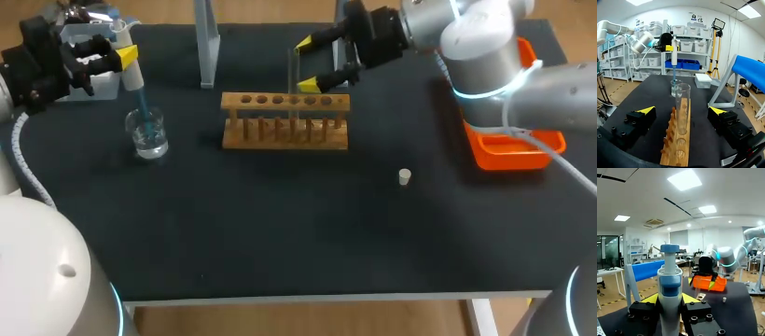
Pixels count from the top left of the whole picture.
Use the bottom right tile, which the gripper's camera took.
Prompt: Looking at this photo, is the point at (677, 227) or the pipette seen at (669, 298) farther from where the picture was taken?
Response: the point at (677, 227)

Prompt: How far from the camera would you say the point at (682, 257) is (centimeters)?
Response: roughly 591.3 centimeters

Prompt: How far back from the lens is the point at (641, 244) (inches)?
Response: roughly 193.3 inches

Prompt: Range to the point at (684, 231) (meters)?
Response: roughly 6.211 meters

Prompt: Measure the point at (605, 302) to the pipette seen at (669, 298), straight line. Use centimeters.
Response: roughly 221.6 centimeters

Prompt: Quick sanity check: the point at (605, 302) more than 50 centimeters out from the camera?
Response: yes

